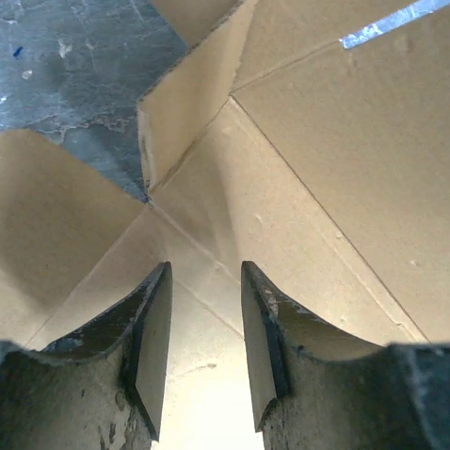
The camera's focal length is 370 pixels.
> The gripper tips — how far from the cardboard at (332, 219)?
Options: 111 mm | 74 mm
74 mm
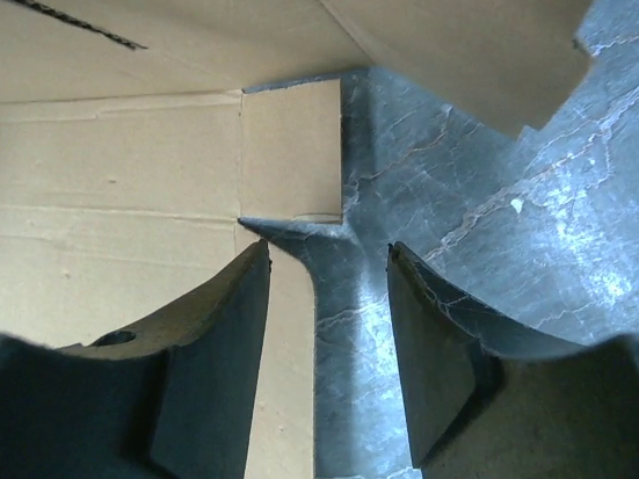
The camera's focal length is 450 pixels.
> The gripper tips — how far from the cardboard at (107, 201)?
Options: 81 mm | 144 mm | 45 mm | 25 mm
144 mm
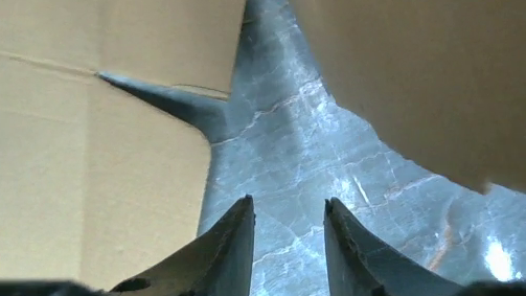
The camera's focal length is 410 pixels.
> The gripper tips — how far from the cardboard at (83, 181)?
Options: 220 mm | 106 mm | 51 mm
106 mm
